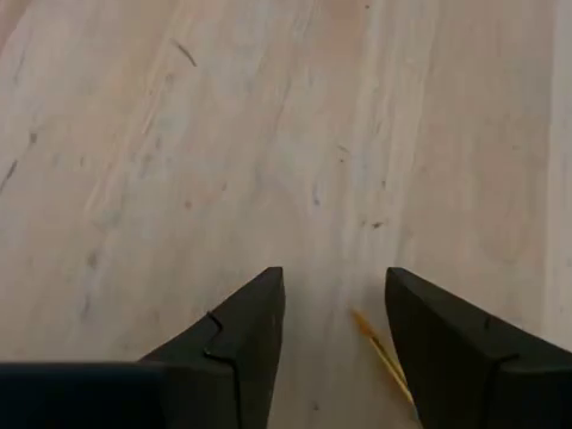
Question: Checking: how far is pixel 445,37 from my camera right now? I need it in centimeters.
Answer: 14.6 cm

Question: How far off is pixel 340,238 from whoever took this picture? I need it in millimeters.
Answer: 117 mm

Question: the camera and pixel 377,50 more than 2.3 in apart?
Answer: yes

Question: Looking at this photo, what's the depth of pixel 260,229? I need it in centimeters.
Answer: 11.5 cm

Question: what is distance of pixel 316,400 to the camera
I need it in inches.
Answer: 4.0 in

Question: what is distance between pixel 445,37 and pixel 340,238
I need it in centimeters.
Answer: 9.2 cm

